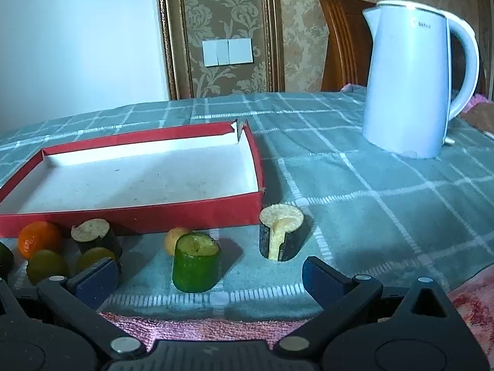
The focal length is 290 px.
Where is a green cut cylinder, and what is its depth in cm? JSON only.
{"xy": [197, 262], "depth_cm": 19.1}
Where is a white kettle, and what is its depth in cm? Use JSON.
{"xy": [413, 81], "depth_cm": 31.2}
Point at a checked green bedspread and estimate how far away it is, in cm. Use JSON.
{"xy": [367, 204], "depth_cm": 26.8}
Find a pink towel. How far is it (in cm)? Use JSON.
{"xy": [213, 327], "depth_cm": 15.8}
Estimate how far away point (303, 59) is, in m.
1.037
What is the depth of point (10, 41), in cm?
72.8
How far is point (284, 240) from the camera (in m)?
0.207
